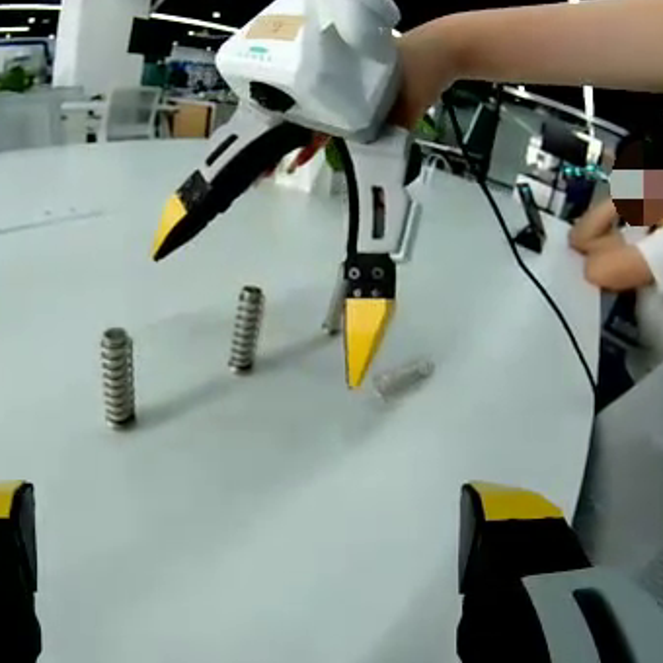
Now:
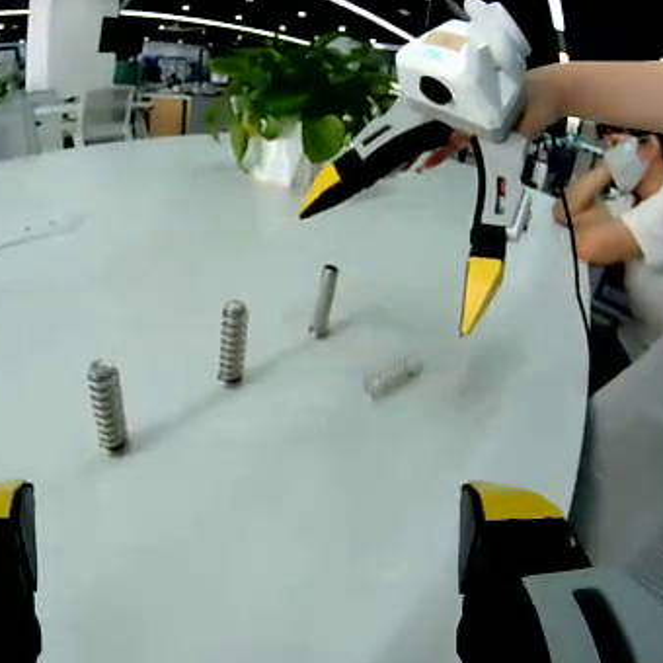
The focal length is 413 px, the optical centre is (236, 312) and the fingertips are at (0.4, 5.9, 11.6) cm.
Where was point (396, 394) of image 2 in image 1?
[405, 393]
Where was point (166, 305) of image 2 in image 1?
[181, 291]
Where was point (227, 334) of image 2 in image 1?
[242, 318]
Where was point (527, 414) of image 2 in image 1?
[531, 422]
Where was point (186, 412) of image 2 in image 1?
[195, 394]
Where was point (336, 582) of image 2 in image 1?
[336, 573]
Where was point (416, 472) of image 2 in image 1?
[420, 474]
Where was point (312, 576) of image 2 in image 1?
[313, 566]
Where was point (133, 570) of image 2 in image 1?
[133, 546]
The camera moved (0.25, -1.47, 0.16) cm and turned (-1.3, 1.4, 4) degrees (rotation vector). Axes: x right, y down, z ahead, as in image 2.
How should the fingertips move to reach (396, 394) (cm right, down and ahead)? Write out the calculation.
Match in image 1: (405, 393)
Lens distortion: noticeable, but triangulation still works here
Corrected for the turn = (405, 393) rotated by (1.3, -1.4, -4) degrees = (398, 371)
Shift in y = 371 - 394 = -23 px
Pixels from centre = 371 - 312 = 59 px
Depth = (focal length × move down - pixels from centre × move ahead) / shift = (413 × (-1.47) - 59 × 0.16) / (-23) = (-607.11 - 9.44) / (-23) = -616.55 / (-23) = 26.8 cm
Right of the camera ≈ 11.1 cm
Down from the camera ≈ 5.7 cm
From the fingertips = (right, down, depth) - fingertips = (11.1, 5.7, 26.8) - (0.4, 5.9, 11.6) = (10.7, -0.2, 15.2) cm
Would closing now pinch that exact spot? no
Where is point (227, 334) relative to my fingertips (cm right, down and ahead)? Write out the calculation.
Match in image 1: (242, 318)
Lens distortion: small
Corrected for the turn = (242, 318) rotated by (1.3, -1.4, -4) degrees = (232, 309)
Shift in y = 309 - 334 = -25 px
Pixels from centre = 309 - 312 = -3 px
Depth = (focal length × move down - pixels from centre × move ahead) / shift = (413 × (-1.47) - (-3) × 0.16) / (-25) = (-607.11 - (-0.48)) / (-25) = -606.63 / (-25) = 24.3 cm
Right of the camera = (x - centre x) × depth / focal length = (227 - 236) × 24.3 / 413 = -0.5 cm
Down from the camera = (y - centre y) × depth / focal length = (334 - 312) × 24.3 / 413 = 1.3 cm
From the fingertips = (right, down, depth) - fingertips = (-0.5, 1.3, 24.3) - (0.4, 5.9, 11.6) = (-0.9, -4.6, 12.7) cm
Would closing now pinch that exact spot? no
